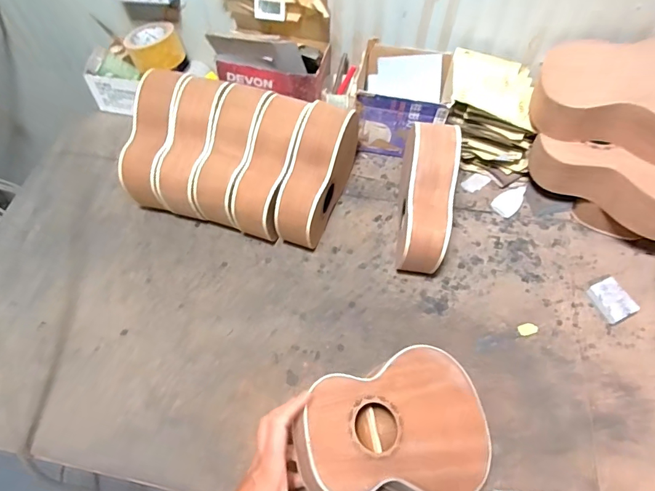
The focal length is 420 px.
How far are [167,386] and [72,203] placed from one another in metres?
0.410

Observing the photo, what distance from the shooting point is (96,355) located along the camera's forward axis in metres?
0.635

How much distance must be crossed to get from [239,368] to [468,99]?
0.588m

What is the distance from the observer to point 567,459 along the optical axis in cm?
56.8

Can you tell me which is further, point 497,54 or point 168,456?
point 497,54

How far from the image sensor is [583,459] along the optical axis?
56.8 centimetres

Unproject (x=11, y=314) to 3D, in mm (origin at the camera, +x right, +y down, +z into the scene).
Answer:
(-498, 108, 654)

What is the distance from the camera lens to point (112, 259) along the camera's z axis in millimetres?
723

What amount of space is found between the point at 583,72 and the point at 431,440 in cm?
61.2

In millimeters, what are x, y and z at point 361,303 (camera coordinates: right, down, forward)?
(55, 96, 689)

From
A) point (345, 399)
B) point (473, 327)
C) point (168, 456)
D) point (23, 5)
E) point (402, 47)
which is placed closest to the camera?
point (345, 399)

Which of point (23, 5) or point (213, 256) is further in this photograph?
point (23, 5)

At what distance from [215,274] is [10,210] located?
42.5 centimetres

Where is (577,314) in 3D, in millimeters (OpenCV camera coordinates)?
(404, 112, 676)

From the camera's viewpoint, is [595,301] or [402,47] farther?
[402,47]

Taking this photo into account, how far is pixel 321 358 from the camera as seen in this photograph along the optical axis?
0.642m

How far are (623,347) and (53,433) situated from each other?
0.849 metres

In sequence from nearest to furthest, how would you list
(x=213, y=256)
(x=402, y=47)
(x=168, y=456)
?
(x=168, y=456)
(x=213, y=256)
(x=402, y=47)

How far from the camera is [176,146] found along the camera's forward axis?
0.676m

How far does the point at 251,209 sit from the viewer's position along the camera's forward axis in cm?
65.8

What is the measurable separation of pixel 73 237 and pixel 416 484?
68.3cm

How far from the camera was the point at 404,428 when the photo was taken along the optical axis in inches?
19.86

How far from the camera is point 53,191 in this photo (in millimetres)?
801
